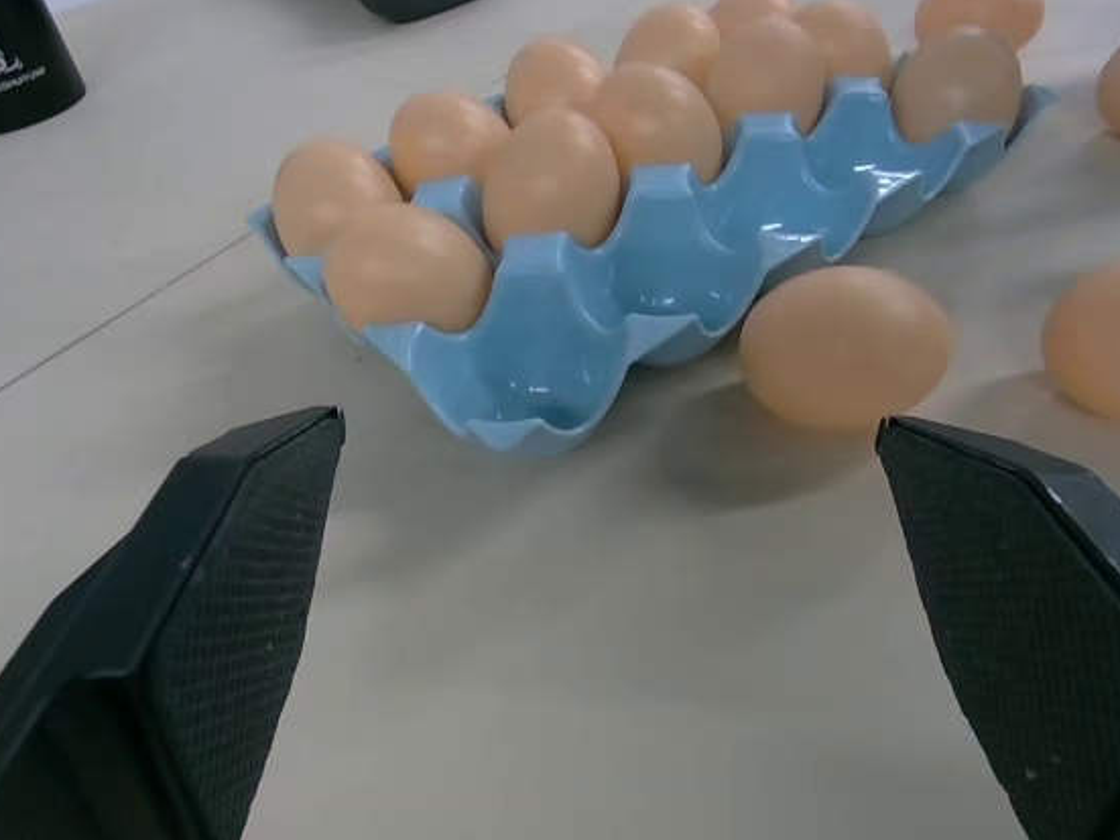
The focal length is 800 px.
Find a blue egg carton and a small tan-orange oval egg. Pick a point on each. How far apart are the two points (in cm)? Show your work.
Blue egg carton: pixel (527, 381), depth ≈ 20.0 cm
Small tan-orange oval egg: pixel (553, 177), depth ≈ 21.7 cm
Difference across the image ≈ 5.6 cm
Depth difference = 21.7 - 20.0 = 1.7 cm
Total distance = sqrt(difference across the image^2 + depth difference^2) = sqrt(5.6^2 + 1.7^2) = 5.9 cm
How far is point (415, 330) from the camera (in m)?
0.189
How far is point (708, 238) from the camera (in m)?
0.217
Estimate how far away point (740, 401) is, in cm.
20.7
